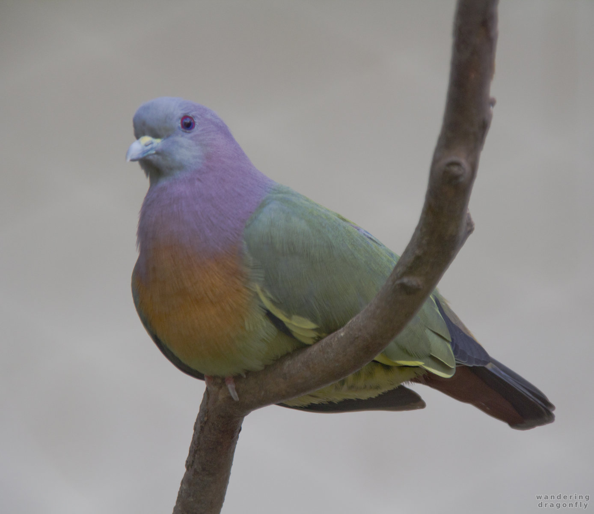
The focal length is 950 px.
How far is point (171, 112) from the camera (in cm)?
47.1
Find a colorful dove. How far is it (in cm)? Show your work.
Position in the image: (284, 279)
Endpoints: (126, 156), (530, 427)
Apparent size = √((530 − 126)² + (427 − 156)²) = 486 px
Real size ≈ 24.0 cm
Depth = focal length × real size ÷ apparent size = 950 × 24.0 ÷ 486 = 46.9 cm
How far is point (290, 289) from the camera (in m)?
0.45
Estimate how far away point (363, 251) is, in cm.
47.8
